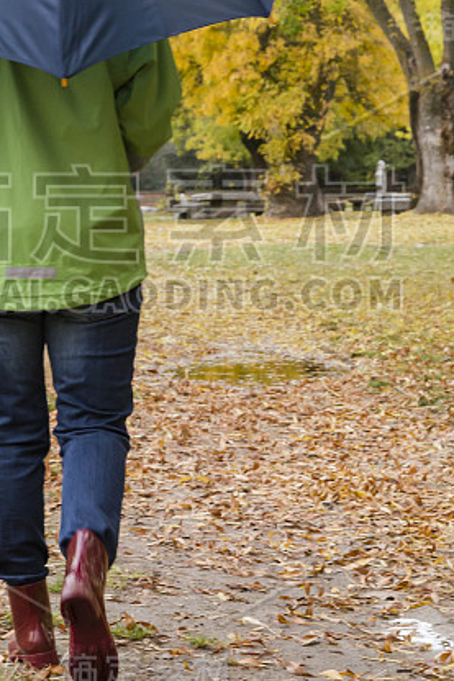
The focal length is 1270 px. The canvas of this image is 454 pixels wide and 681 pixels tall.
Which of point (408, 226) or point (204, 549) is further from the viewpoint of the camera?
point (408, 226)

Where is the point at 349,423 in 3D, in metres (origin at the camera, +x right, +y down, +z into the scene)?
(0.72, 0.48, 7.57)

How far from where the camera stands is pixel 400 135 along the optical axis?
155 feet

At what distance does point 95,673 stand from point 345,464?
3336 millimetres

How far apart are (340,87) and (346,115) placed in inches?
32.3

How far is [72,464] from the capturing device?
3.36 metres

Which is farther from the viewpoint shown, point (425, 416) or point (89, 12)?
point (425, 416)

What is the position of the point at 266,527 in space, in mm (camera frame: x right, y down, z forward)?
(161, 780, 5393)

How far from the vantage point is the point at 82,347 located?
3.32 metres

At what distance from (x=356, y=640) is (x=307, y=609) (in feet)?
1.05

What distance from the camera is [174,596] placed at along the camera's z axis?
14.7 ft

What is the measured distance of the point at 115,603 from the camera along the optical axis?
435 centimetres

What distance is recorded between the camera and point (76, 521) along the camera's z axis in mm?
3279

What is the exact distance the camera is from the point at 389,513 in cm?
559

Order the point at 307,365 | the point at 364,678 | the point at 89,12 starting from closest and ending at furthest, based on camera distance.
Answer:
the point at 89,12, the point at 364,678, the point at 307,365

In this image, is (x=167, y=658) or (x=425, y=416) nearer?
(x=167, y=658)

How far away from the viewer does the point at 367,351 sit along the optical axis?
33.8ft

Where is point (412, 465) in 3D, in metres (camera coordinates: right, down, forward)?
(0.92, 0.62, 6.49)

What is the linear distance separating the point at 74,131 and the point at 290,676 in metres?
1.67

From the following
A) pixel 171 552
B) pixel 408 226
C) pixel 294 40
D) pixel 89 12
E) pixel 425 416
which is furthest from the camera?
pixel 294 40

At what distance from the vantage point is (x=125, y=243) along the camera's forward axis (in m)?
3.37

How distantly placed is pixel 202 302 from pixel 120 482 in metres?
11.2

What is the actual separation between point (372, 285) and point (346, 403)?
23.1 ft
